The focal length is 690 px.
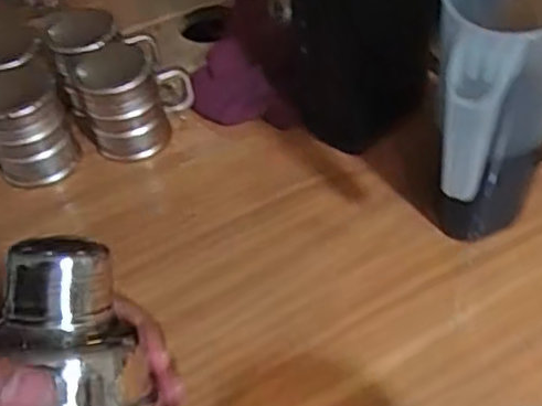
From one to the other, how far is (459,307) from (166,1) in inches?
25.20

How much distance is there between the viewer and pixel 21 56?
0.645 m

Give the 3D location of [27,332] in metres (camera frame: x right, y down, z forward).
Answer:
(-0.092, 0.049, 0.267)

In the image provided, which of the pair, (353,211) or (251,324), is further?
(353,211)

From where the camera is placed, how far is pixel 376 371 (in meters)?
0.495

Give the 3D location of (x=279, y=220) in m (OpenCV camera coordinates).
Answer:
(0.008, 0.015, 0.601)

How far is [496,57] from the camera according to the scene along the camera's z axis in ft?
1.326

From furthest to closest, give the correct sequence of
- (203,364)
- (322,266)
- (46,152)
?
(46,152), (322,266), (203,364)

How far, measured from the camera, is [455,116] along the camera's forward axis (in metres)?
0.405

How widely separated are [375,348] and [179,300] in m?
0.158

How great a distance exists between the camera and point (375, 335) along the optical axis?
0.515 meters

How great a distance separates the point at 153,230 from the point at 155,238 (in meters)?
0.012

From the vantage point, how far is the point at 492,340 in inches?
19.80

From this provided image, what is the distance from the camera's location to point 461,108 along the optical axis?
0.398m

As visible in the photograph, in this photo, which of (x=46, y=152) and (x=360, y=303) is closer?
(x=360, y=303)

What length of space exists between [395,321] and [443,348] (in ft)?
0.134

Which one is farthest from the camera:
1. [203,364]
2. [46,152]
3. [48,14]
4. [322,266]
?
[48,14]

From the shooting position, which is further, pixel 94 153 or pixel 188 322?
pixel 94 153

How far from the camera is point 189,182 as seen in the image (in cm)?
65.3

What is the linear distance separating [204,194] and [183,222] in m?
0.037

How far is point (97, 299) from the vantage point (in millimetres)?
277

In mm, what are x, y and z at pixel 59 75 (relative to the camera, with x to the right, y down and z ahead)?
(-204, -124, 672)
